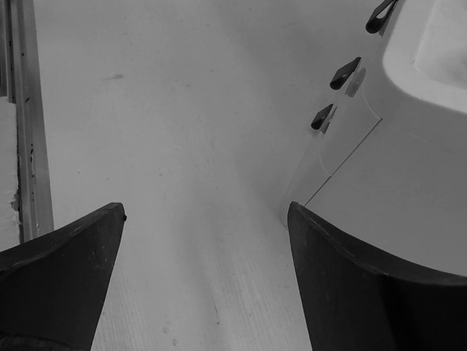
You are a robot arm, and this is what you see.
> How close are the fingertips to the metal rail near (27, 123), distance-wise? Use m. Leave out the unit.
0.391
